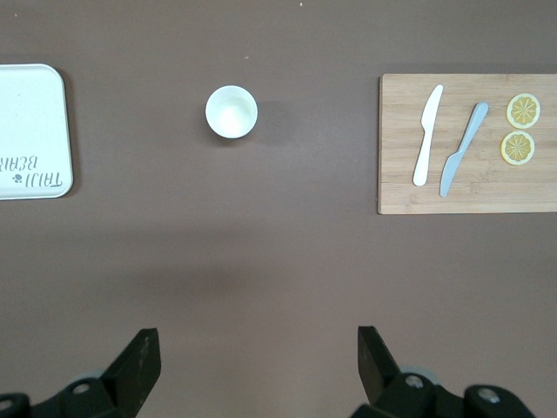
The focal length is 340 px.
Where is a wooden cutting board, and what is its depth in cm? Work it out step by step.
Pixel: (488, 185)
Opposite edges: (467, 74), (467, 212)
Span in pixels = 212 - 74 = 138 px
Physical span ~ 23.7 cm
Distance = focal length * physical span / span in pixels = 340 * 23.7 / 138 = 58.4 cm
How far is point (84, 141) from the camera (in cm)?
57.4
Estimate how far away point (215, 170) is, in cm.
58.6
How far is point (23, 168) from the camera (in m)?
0.572
